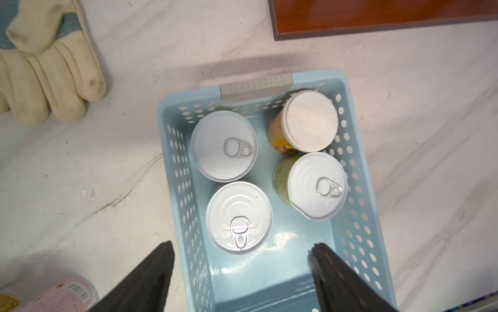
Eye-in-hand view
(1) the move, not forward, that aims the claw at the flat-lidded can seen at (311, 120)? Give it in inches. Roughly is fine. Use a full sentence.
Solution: The lateral and vertical move bringing the gripper in line with the flat-lidded can seen at (311, 120) is 3 inches right and 1 inch up.
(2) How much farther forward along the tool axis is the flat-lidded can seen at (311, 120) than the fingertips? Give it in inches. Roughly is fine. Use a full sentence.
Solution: To be level with the flat-lidded can seen at (311, 120), the gripper must still advance 5 inches.
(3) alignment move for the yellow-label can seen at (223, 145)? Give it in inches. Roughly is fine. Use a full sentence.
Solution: Relative to where the gripper currently aims, the yellow-label can seen at (223, 145) lies 1 inch left and 0 inches up.
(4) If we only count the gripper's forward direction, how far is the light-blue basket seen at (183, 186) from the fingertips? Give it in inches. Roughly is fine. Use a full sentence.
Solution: The approach-axis offset between the TCP and the light-blue basket seen at (183, 186) is 4 inches.
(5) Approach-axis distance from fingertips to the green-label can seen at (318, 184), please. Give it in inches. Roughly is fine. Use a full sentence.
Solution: Along where the gripper points, the separation between its tips and the green-label can seen at (318, 184) is 4 inches.
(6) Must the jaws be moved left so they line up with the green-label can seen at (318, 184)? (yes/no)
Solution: no
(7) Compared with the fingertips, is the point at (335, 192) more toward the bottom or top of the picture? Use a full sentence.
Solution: The point at (335, 192) is closer to the top edge than the fingertips.
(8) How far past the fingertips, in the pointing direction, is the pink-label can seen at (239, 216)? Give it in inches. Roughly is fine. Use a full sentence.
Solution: Projected onto the approach axis, the distance from the fingertips to the pink-label can seen at (239, 216) comes to 3 inches.
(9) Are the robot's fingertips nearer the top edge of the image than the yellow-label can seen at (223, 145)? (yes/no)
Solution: No.
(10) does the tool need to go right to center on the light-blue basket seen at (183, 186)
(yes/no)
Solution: no
